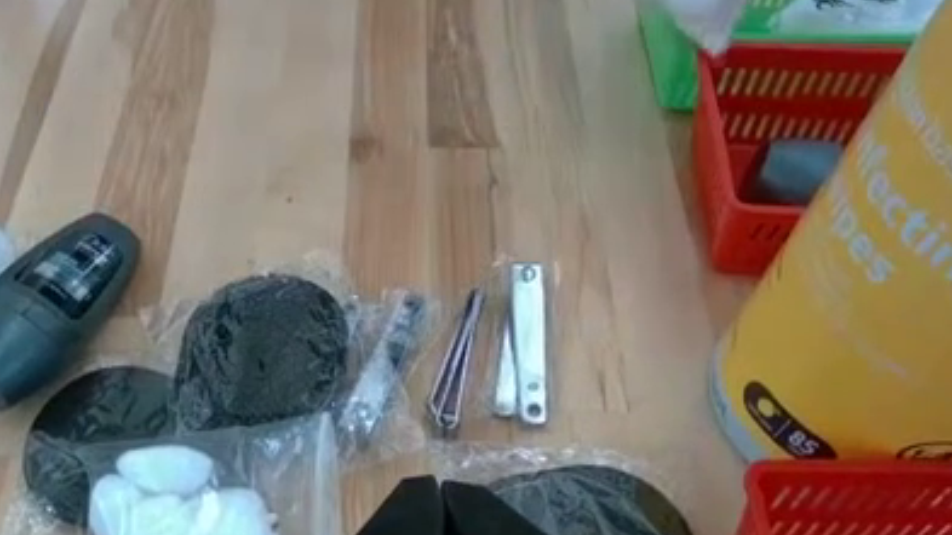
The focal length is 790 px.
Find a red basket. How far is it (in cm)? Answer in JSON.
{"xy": [786, 90], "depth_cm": 39.8}
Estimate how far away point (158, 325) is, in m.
0.374
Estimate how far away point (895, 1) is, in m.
0.402
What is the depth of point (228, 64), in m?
0.473
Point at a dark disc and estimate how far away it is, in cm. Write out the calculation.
Location: (262, 344)
Opposite edges: (179, 358), (348, 341)
Size in pixels = sqrt((348 - 179)^2 + (358 - 341)^2) = 170 px
True size: about 7.5 cm
Distance from the camera = focal length * true size / size in pixels = 790 * 7.5 / 170 = 34.9 cm
